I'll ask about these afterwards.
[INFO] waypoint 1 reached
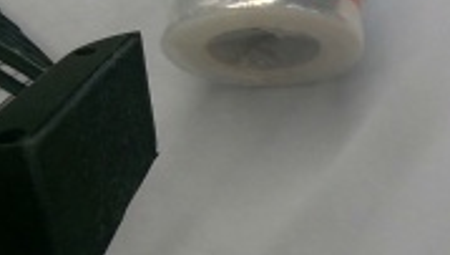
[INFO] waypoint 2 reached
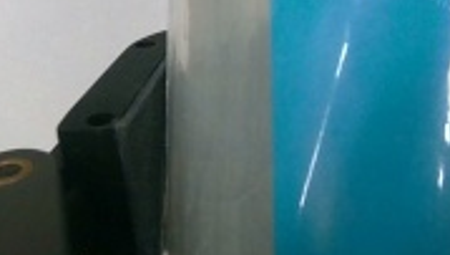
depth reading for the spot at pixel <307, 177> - 66 millimetres
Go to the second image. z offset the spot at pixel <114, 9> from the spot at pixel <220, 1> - 170 millimetres
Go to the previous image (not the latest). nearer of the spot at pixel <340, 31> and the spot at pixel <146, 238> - The spot at pixel <340, 31>
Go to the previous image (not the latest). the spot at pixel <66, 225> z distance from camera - 80 millimetres
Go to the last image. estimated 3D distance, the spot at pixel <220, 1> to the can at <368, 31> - 20 millimetres
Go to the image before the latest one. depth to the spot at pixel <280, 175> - 184 millimetres
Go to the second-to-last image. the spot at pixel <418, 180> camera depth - 173 millimetres
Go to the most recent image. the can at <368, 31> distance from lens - 63 millimetres
